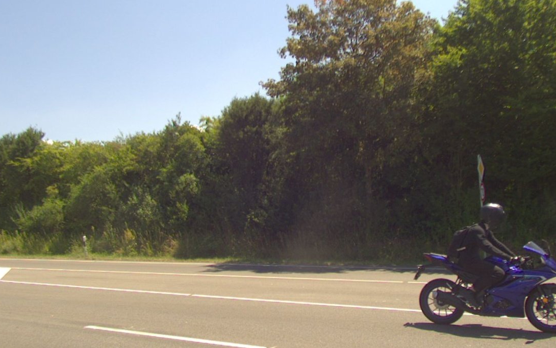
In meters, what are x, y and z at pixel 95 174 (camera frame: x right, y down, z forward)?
(-12.75, 0.04, 35.14)

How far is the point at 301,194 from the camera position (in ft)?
72.8

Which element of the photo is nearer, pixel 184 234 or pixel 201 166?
pixel 184 234

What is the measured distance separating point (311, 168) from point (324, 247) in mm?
4618

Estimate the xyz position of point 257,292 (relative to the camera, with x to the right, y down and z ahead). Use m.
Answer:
(-0.46, 2.53, 11.07)

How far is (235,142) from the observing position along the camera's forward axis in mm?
23375

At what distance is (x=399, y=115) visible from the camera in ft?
57.5

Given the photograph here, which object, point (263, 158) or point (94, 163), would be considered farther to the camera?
point (94, 163)

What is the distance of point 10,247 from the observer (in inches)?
1175

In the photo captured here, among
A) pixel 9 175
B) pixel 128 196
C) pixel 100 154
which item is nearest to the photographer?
pixel 128 196

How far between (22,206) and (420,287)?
1289 inches

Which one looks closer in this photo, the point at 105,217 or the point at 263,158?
the point at 263,158

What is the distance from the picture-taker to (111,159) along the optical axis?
2887 cm

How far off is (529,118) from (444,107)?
277cm

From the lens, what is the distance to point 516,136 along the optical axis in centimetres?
1829

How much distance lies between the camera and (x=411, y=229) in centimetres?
1944

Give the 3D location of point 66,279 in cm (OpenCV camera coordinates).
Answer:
(-649, 311, 1513)

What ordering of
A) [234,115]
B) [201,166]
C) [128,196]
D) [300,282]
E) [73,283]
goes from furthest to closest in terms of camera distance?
[128,196] → [201,166] → [234,115] → [73,283] → [300,282]

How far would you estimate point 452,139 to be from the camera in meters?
19.3

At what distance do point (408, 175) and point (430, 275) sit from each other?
1353 centimetres

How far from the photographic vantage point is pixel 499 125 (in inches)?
713

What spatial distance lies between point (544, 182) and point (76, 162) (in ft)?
85.2

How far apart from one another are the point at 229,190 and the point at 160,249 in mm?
4410
